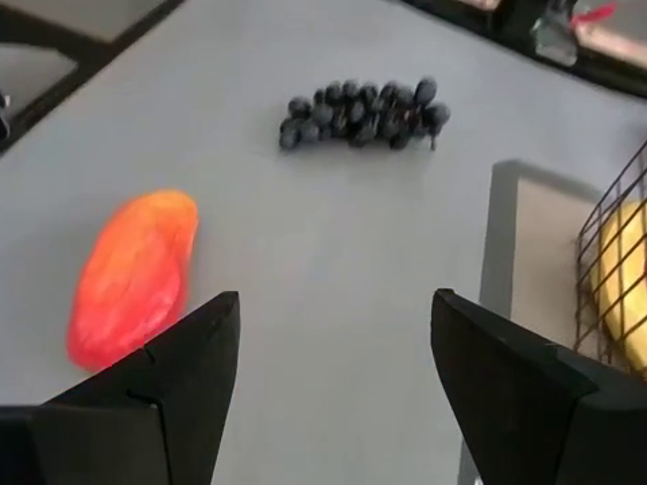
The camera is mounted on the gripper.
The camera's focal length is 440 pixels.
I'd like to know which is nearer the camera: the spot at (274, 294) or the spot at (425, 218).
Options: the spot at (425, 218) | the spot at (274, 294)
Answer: the spot at (274, 294)
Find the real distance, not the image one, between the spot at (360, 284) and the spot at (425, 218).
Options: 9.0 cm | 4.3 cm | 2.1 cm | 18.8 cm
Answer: 9.0 cm
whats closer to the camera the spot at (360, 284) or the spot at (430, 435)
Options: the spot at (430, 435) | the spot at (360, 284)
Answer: the spot at (430, 435)
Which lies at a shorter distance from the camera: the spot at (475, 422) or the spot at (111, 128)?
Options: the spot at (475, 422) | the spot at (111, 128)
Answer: the spot at (475, 422)
